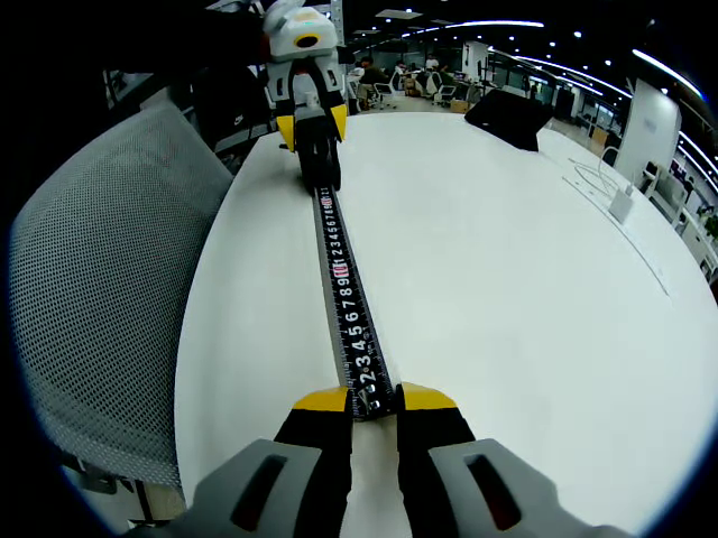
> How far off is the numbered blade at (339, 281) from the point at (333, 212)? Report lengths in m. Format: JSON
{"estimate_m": 0.086}
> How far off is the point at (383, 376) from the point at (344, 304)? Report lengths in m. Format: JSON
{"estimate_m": 0.054}
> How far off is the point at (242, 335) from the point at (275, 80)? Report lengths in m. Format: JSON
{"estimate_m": 0.281}
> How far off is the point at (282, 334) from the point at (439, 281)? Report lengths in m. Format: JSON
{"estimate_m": 0.120}
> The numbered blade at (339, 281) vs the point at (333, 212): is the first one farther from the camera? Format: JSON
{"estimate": false}
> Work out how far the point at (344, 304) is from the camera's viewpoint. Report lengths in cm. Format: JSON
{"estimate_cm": 15.5}
